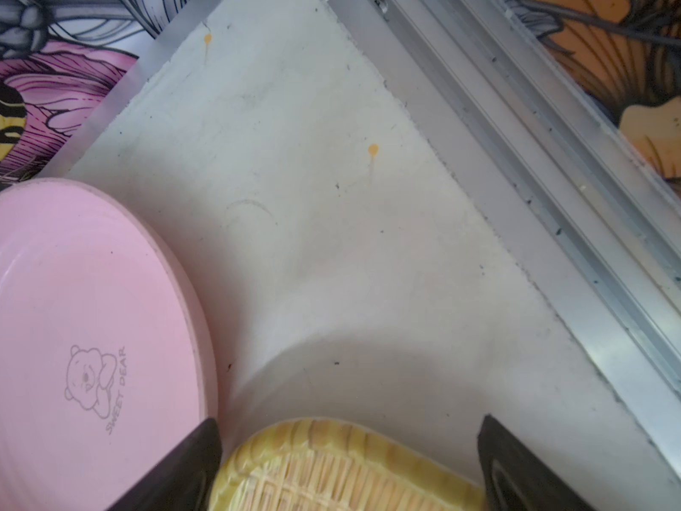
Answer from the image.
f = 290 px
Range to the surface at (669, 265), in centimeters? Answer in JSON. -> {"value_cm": 13.4}
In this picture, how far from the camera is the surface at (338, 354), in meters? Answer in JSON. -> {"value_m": 0.127}
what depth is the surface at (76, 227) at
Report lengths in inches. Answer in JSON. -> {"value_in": 6.1}
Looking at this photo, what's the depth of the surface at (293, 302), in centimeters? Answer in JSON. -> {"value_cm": 13.6}
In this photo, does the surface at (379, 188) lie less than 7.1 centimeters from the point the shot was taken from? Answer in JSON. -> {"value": false}
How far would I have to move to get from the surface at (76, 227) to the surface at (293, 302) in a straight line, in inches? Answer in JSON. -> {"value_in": 4.8}
